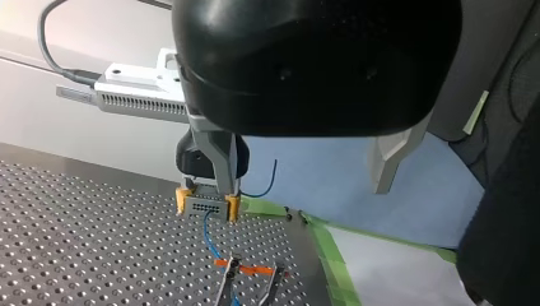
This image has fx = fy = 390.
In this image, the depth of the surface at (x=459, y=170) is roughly 103.1 centimetres.
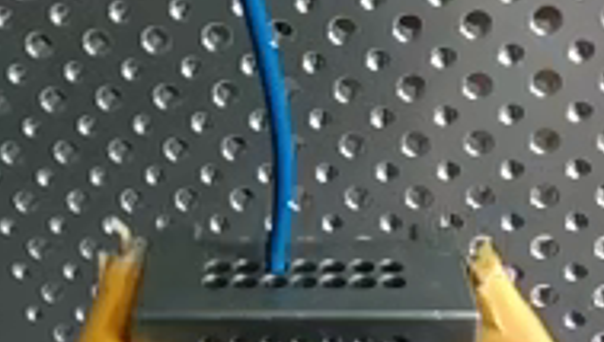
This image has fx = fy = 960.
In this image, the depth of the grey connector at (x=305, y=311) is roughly 11.4 centimetres.
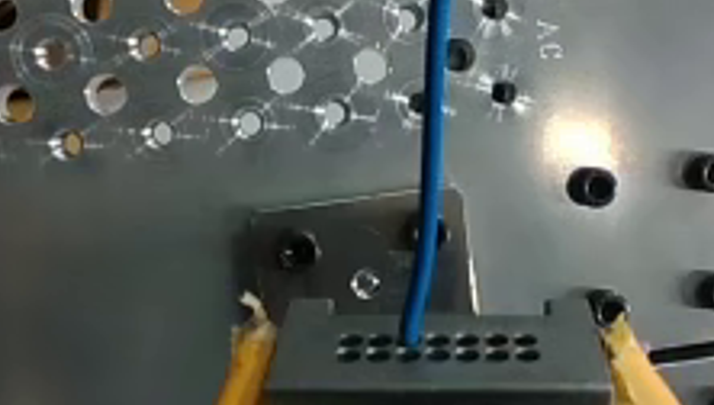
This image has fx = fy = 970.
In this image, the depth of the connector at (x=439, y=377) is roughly 11.5 centimetres.
